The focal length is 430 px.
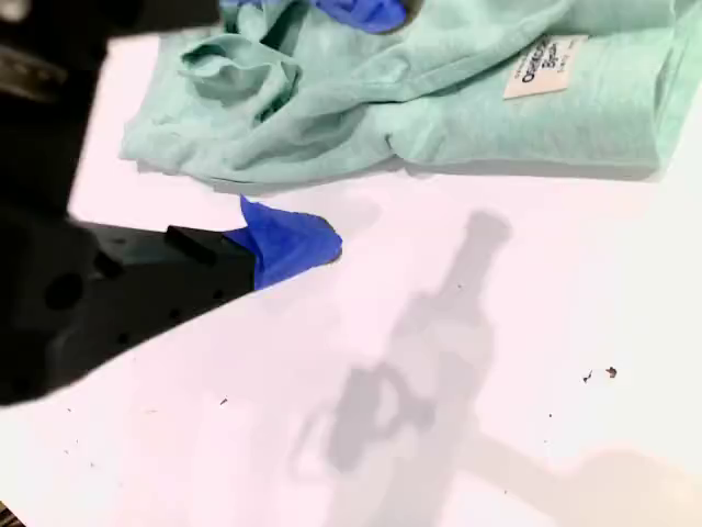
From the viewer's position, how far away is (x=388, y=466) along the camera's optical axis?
6.57 inches

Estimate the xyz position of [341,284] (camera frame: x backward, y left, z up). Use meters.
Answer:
(-0.188, 0.006, -0.007)

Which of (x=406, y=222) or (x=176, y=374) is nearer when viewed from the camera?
(x=406, y=222)

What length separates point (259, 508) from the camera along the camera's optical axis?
198mm

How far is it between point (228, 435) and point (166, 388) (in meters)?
0.058

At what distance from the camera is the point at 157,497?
23.9 cm

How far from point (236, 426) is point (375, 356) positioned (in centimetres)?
8.7

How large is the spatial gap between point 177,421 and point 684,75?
0.264 metres

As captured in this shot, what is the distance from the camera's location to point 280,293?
206 mm

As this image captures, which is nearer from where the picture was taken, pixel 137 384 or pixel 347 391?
pixel 347 391

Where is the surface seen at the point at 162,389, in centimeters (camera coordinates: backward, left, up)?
(-24.9, 11.1, -7.0)

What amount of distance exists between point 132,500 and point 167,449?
0.046 m

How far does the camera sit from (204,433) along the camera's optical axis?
224 millimetres

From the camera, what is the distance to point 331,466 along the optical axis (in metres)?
0.180

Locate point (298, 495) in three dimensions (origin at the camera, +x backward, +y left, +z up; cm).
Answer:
(-18.7, 2.4, -9.8)

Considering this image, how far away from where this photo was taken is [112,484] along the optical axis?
10.47 inches

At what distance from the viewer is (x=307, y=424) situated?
0.189 meters

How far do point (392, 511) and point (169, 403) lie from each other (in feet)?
0.475

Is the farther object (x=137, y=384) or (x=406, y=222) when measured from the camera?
(x=137, y=384)

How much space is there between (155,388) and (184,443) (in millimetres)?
41

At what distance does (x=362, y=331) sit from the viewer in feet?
0.591
